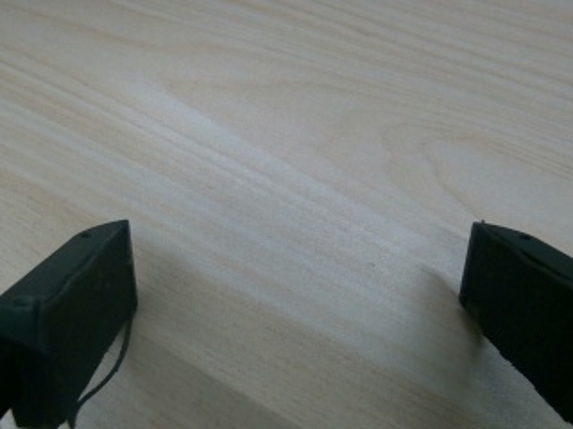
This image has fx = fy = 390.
farther-by point (x=393, y=92) vs point (x=450, y=245) (millimeters): 26
point (x=128, y=367) camera range (millimeters): 92
3D dist point (x=513, y=159) to point (x=128, y=367) (millimeters): 127
distance camera to point (x=25, y=235) (millimeters): 106
point (x=74, y=161) → point (x=88, y=59) length (millimeters): 46
point (x=513, y=159) depth (from camera) (millimeters): 126
